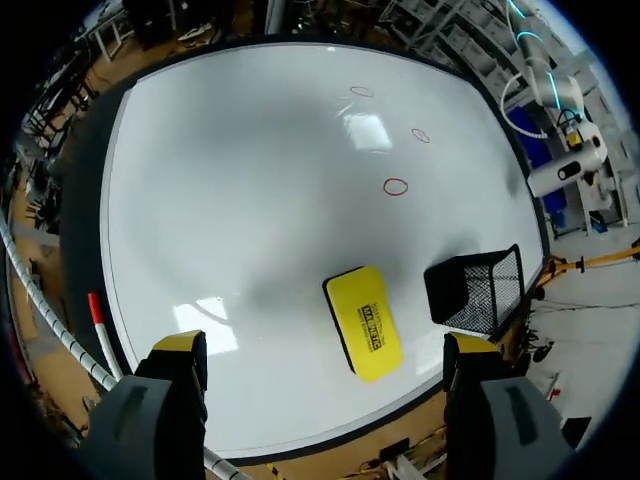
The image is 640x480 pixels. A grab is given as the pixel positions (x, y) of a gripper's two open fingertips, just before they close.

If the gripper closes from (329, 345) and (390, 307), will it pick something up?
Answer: Yes

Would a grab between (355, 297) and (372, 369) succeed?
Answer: No

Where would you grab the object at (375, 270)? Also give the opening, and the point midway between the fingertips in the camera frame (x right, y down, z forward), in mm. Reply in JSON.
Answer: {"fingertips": [[327, 340], [391, 310]], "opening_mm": 74, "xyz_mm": [36, 79, 196]}

